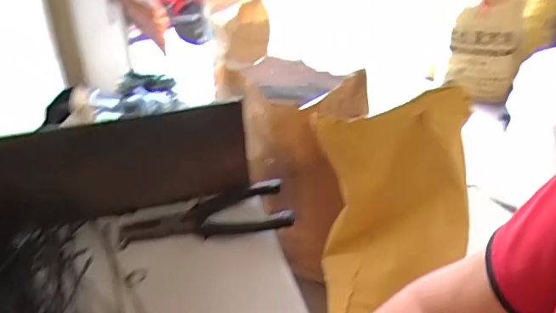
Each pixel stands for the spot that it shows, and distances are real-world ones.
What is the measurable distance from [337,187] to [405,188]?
0.167 meters

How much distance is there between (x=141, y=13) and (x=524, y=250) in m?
2.348

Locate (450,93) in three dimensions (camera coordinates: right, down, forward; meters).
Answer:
(0.356, -0.131, 0.987)

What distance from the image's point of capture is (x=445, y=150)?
1.105m

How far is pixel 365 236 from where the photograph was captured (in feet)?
4.156

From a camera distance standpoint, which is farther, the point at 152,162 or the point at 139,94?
the point at 139,94

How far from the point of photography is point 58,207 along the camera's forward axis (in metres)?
0.529

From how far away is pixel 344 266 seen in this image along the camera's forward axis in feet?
4.043

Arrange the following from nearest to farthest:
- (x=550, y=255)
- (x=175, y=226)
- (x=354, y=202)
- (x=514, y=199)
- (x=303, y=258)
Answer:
(x=550, y=255)
(x=175, y=226)
(x=354, y=202)
(x=303, y=258)
(x=514, y=199)

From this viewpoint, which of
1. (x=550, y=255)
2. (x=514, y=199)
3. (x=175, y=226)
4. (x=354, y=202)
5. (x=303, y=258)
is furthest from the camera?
(x=514, y=199)

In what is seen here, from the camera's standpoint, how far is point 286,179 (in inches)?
46.73

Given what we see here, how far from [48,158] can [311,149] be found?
2.149 feet

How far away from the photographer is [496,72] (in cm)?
260.6

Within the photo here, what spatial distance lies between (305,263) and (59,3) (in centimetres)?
205.8

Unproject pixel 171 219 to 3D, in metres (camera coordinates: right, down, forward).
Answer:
(-0.115, 0.068, 0.515)

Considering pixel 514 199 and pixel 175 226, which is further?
pixel 514 199

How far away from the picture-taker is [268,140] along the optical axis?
1.111m

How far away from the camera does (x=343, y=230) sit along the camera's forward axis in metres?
1.250

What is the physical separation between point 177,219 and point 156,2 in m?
2.009

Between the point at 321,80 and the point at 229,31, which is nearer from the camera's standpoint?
the point at 321,80

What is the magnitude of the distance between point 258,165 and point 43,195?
68.9 centimetres

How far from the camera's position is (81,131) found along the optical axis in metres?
0.507

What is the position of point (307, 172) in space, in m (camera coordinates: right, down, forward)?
(0.070, 0.038, 1.147)
